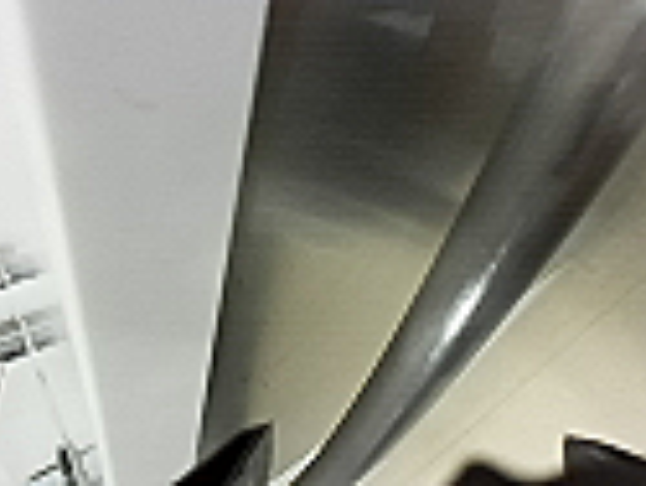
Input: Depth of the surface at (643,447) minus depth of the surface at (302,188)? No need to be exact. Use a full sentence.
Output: The depth gap between the surface at (302,188) and the farther surface at (643,447) is 72 centimetres.
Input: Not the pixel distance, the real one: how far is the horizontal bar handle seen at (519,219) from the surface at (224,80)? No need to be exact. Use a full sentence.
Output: The distance separating the horizontal bar handle seen at (519,219) and the surface at (224,80) is roughly 8 centimetres.
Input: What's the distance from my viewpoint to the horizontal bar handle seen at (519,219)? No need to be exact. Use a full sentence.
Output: In this image, the depth of the horizontal bar handle seen at (519,219) is roughly 12 centimetres.
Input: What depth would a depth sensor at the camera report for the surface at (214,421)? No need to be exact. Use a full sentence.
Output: The surface at (214,421) sits 21 centimetres from the camera.
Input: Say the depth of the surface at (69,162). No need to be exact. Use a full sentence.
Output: Measured from the camera, the surface at (69,162) is 9 centimetres away.
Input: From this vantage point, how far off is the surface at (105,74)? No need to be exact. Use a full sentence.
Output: The z-distance from the camera to the surface at (105,74) is 8 centimetres.
